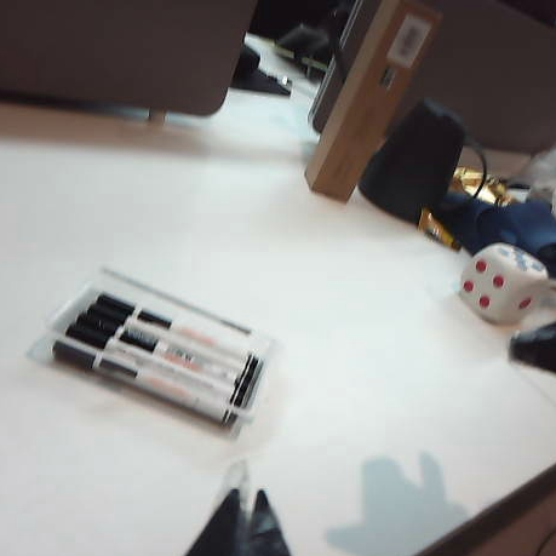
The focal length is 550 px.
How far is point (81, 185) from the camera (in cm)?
61.4
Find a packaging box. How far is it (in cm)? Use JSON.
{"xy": [82, 317], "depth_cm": 42.8}
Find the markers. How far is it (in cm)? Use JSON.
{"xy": [156, 349], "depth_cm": 43.0}
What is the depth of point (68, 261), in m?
0.50
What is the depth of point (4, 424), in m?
0.35
